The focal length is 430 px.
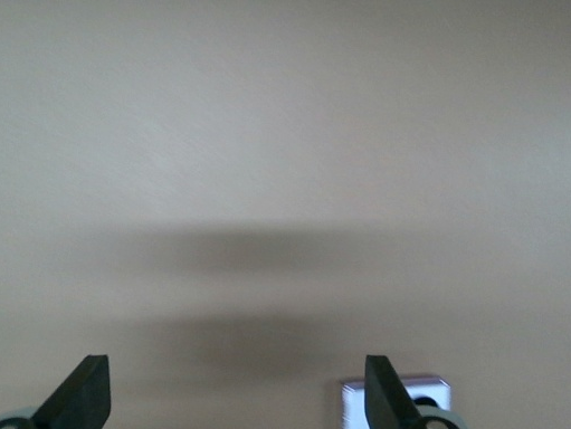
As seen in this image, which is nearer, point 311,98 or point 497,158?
point 311,98

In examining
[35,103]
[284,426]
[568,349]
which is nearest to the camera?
[35,103]

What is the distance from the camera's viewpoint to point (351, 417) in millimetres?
313

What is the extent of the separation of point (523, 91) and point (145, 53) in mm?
269

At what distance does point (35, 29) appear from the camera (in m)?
0.266

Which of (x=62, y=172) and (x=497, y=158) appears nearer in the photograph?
(x=62, y=172)

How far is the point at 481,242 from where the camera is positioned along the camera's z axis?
322 millimetres

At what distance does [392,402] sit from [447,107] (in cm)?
24.6

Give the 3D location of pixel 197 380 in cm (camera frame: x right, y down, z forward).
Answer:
(-6.1, 11.4, 29.7)

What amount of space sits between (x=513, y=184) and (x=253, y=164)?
7.54 inches

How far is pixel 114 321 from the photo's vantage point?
0.938 feet

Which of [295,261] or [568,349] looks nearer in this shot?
[295,261]

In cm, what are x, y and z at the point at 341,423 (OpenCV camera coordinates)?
(4.0, 15.0, 31.5)

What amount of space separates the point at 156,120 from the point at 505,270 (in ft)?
0.891

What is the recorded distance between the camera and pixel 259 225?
0.974 feet

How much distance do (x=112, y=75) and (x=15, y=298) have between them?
0.524ft

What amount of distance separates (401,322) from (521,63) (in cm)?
20.7

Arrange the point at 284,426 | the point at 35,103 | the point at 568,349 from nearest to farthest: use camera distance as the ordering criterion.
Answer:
the point at 35,103 < the point at 284,426 < the point at 568,349

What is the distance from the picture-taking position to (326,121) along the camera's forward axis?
299 mm

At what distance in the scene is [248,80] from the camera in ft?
0.948

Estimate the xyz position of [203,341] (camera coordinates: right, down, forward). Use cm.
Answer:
(-5.6, 8.7, 29.6)

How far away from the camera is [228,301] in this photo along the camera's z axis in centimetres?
29.7

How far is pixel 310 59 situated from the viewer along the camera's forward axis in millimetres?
294
